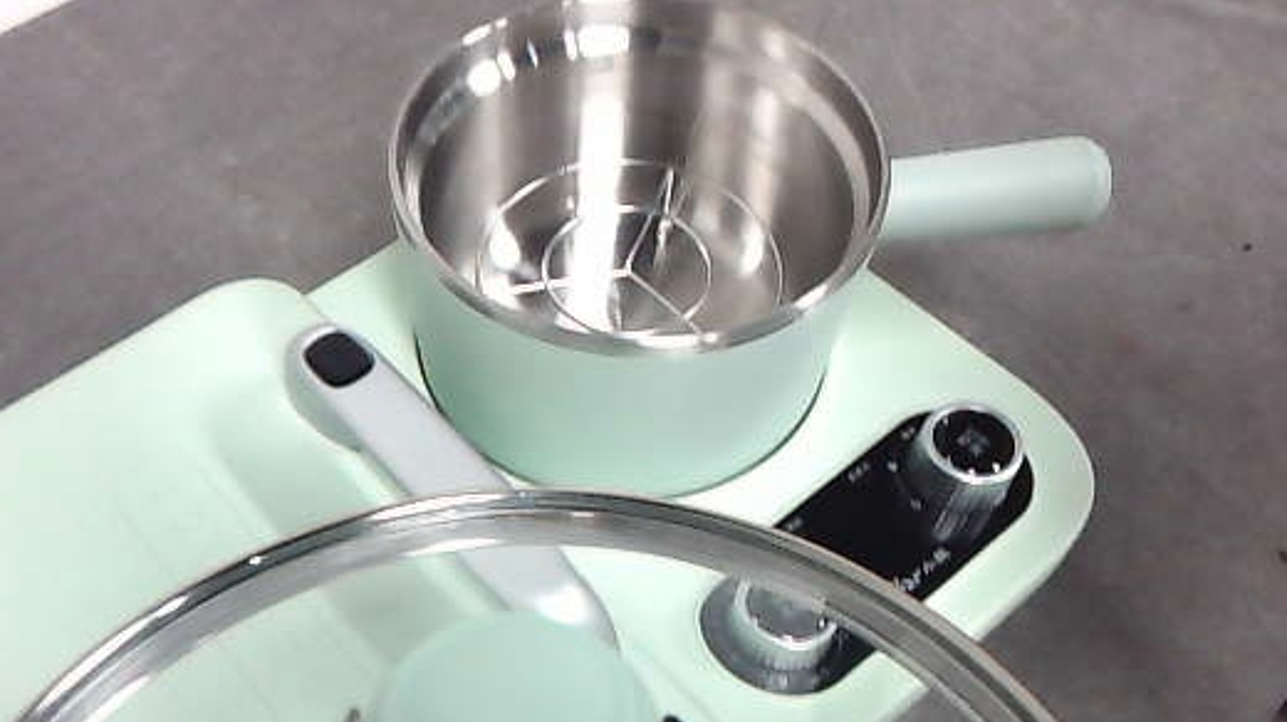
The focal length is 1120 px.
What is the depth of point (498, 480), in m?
0.310
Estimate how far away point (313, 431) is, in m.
0.370
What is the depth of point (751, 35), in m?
0.383
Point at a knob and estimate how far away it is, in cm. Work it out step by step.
Pixel: (966, 453)
Edges: (929, 528), (989, 409)
Apparent span = √((989 - 929)² + (528 - 409)²) = 133 px
Actual span ≈ 4.5 cm
Depth = focal length · actual span / apparent span = 1120 · 4.5 / 133 = 37.9 cm
